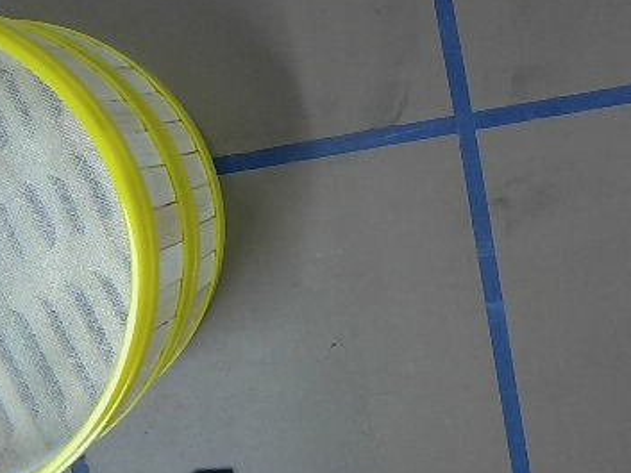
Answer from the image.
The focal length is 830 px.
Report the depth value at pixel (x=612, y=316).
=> 44.5cm.
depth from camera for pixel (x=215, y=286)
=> 46.2cm.
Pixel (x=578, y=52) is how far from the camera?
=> 42.5cm.
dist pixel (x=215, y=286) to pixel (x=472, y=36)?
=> 19.4cm.
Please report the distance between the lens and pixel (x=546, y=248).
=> 44.4cm.
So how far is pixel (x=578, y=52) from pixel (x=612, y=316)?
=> 14.7cm.
